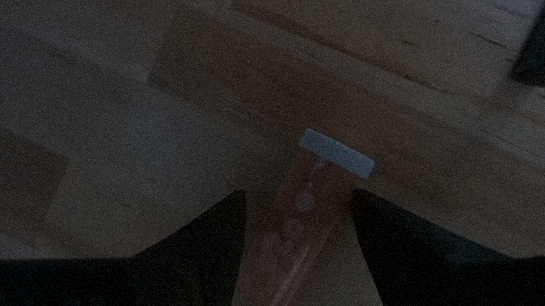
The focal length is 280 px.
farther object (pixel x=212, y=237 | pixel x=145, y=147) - pixel x=145, y=147
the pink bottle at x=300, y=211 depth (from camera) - 4.2 inches
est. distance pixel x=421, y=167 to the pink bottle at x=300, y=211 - 2.0 inches
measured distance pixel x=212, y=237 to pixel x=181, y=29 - 3.7 inches
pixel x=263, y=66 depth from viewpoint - 4.6 inches
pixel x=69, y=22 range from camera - 4.9 inches
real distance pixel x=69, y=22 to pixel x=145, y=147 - 2.7 inches
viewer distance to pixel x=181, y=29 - 4.7 inches
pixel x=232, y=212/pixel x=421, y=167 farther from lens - pixel x=421, y=167
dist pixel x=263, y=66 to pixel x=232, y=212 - 2.5 inches
